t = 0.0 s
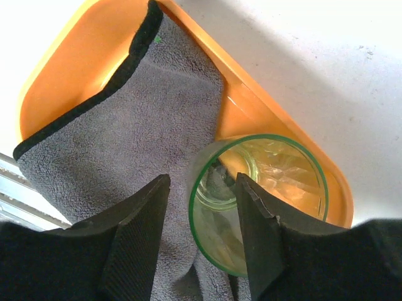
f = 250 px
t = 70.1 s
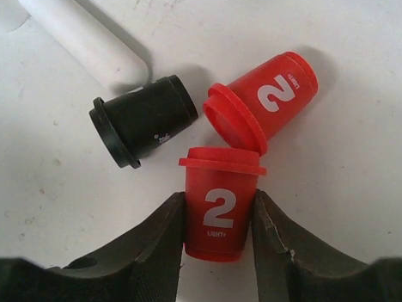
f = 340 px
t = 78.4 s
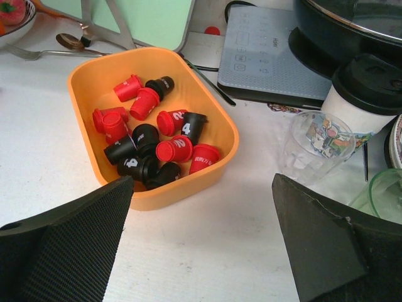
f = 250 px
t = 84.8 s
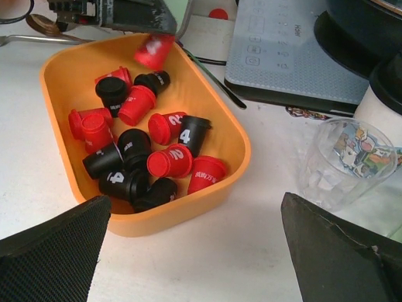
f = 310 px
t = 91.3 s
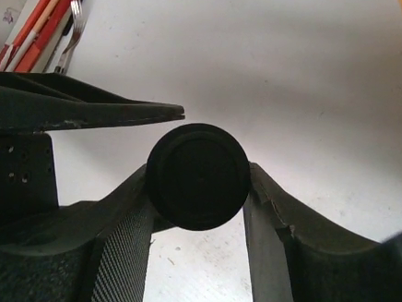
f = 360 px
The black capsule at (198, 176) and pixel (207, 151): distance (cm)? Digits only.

0.9

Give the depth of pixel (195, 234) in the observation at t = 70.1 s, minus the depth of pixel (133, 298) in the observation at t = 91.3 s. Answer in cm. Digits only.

3.3

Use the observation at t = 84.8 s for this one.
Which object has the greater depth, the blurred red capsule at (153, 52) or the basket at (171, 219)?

blurred red capsule

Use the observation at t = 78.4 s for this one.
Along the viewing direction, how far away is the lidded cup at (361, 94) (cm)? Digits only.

26.3

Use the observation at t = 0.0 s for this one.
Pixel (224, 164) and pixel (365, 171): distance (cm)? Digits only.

12.6

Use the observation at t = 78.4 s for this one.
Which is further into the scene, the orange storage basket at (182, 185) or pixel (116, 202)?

orange storage basket at (182, 185)

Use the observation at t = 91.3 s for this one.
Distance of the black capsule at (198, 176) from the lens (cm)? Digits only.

12.6

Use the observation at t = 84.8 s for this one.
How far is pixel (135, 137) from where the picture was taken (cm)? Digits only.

31.6

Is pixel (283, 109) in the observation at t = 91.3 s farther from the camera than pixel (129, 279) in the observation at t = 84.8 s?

yes

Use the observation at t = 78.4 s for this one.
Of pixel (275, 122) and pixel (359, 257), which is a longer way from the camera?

pixel (275, 122)

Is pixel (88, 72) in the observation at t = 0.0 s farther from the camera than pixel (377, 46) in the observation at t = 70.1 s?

yes

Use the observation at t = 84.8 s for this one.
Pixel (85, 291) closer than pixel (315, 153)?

yes

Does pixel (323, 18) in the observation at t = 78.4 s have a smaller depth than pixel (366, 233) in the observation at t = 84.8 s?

no

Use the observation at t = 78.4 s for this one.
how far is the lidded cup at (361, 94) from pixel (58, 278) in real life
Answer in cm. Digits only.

30.2

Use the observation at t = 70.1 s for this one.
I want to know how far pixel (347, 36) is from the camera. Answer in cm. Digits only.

15.8

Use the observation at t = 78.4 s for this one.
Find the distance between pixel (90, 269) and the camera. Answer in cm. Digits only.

9.6

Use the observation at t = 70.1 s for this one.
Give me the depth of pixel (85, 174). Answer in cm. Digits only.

17.8

